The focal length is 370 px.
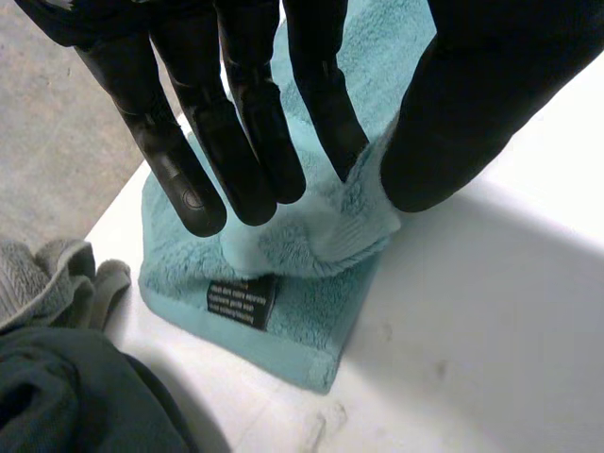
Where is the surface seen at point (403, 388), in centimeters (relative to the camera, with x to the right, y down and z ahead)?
(3.4, 5.3, 12.4)

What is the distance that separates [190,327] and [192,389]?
0.137ft

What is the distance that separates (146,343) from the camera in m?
0.256

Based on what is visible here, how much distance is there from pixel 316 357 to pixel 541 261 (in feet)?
0.294

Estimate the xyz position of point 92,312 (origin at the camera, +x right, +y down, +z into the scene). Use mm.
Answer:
(-176, 70, 307)

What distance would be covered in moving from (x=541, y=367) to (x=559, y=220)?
0.052 meters

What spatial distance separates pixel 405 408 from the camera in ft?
0.394

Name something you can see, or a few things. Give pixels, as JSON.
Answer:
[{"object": "black label", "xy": [243, 303]}]

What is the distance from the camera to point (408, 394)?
12.2 centimetres

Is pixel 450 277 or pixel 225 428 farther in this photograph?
pixel 225 428

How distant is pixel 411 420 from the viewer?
0.117 metres

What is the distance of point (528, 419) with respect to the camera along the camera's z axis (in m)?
0.099

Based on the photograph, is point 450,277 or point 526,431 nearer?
point 526,431

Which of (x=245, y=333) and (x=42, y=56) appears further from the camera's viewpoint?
(x=42, y=56)

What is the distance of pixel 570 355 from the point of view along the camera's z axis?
0.102 m

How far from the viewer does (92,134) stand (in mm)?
560

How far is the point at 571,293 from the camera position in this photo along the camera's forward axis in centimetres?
11.0

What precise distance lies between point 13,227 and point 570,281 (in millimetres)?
679
